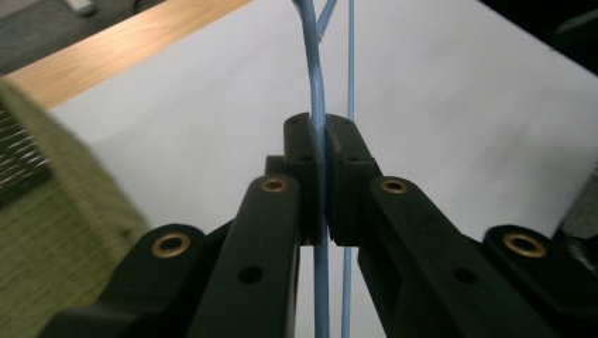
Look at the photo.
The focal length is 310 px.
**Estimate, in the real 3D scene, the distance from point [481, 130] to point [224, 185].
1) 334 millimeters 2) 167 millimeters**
1)

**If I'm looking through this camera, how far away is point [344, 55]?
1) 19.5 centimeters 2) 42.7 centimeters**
2)

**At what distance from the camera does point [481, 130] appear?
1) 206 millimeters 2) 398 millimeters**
2)

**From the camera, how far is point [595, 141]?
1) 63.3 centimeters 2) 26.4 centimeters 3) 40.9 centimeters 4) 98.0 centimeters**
3)

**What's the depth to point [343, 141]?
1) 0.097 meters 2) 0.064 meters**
1)

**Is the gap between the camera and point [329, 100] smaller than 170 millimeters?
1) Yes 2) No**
2)

